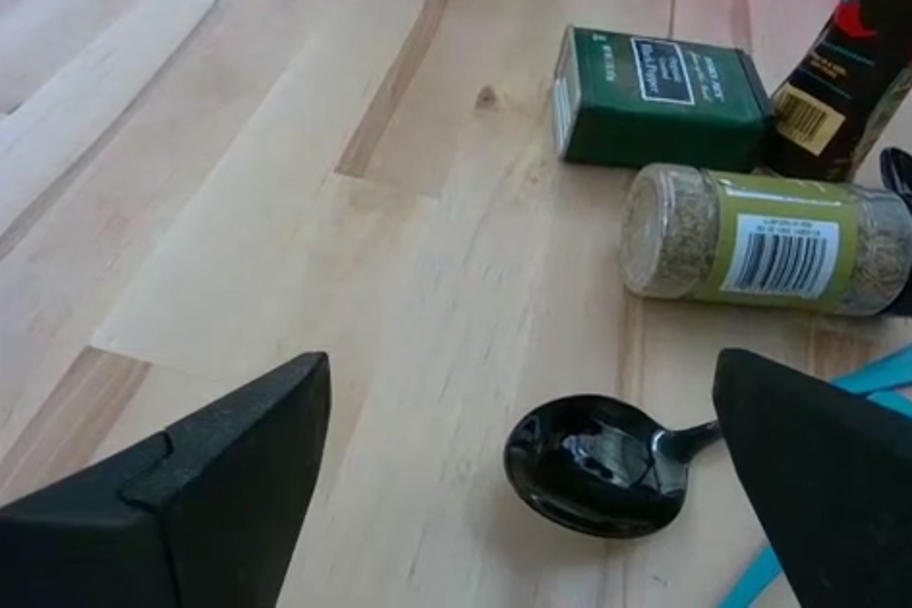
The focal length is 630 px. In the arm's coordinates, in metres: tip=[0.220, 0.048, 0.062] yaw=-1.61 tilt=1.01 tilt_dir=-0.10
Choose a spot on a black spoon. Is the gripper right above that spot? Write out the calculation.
Black spoon: pixel (598, 469)
Spot straight below the gripper: (478, 513)
Gap right in the picture ≈ 0.028 m
Gap up in the picture ≈ 0.004 m
Picture right, in the arm's axes = (cos(yaw), sin(yaw)) = (cos(-1.61), sin(-1.61)) = (-0.039, -0.999)
Picture up, in the arm's axes = (-sin(yaw), cos(yaw)) = (0.999, -0.039)
Move = gap right × picture right + gap up × picture up = 0.028 × (-0.039, -0.999) + 0.004 × (0.999, -0.039) = (0.003, -0.028) m
Goal = tip + move = (0.220, 0.048) + (0.003, -0.028) = (0.223, 0.020) m
Length of the move = √(0.003² + (-0.028)²) = 0.028 m
Lined up (within 0.02 m)? 0.028 ≥ 0.02, so no
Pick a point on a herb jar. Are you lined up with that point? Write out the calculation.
Herb jar: pixel (771, 248)
Spot straight below the gripper: (478, 513)
Gap right in the picture ≈ 0.089 m
Gap up in the picture ≈ 0.071 m
Picture right, in the arm's axes = (cos(yaw), sin(yaw)) = (cos(-1.61), sin(-1.61)) = (-0.039, -0.999)
Picture up, in the arm's axes = (-sin(yaw), cos(yaw)) = (0.999, -0.039)
Move = gap right × picture right + gap up × picture up = 0.089 × (-0.039, -0.999) + 0.071 × (0.999, -0.039) = (0.067, -0.092) m
Goal = tip + move = (0.220, 0.048) + (0.067, -0.092) = (0.287, -0.044) m
Length of the move = √(0.067² + (-0.092)²) = 0.114 m
Lined up (within 0.02 m)? 0.114 ≥ 0.02, so no
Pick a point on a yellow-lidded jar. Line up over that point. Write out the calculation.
Yellow-lidded jar: pixel (897, 29)
Spot straight below the gripper: (478, 513)
Gap right in the picture ≈ 0.137 m
Gap up in the picture ≈ 0.138 m
Picture right, in the arm's axes = (cos(yaw), sin(yaw)) = (cos(-1.61), sin(-1.61)) = (-0.039, -0.999)
Picture up, in the arm's axes = (-sin(yaw), cos(yaw)) = (0.999, -0.039)
Move = gap right × picture right + gap up × picture up = 0.137 × (-0.039, -0.999) + 0.138 × (0.999, -0.039) = (0.133, -0.142) m
Goal = tip + move = (0.220, 0.048) + (0.133, -0.142) = (0.353, -0.094) m
Length of the move = √(0.133² + (-0.142)²) = 0.195 m
Lined up before the move (within 0.02 m)? 0.195 ≥ 0.02, so no
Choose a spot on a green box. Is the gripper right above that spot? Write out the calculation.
Green box: pixel (655, 91)
Spot straight below the gripper: (478, 513)
Gap right in the picture ≈ 0.070 m
Gap up in the picture ≈ 0.154 m
Picture right, in the arm's axes = (cos(yaw), sin(yaw)) = (cos(-1.61), sin(-1.61)) = (-0.039, -0.999)
Picture up, in the arm's axes = (-sin(yaw), cos(yaw)) = (0.999, -0.039)
Move = gap right × picture right + gap up × picture up = 0.070 × (-0.039, -0.999) + 0.154 × (0.999, -0.039) = (0.151, -0.076) m
Goal = tip + move = (0.220, 0.048) + (0.151, -0.076) = (0.371, -0.028) m
Length of the move = √(0.151² + (-0.076)²) = 0.169 m
Lined up (within 0.02 m)? 0.169 ≥ 0.02, so no
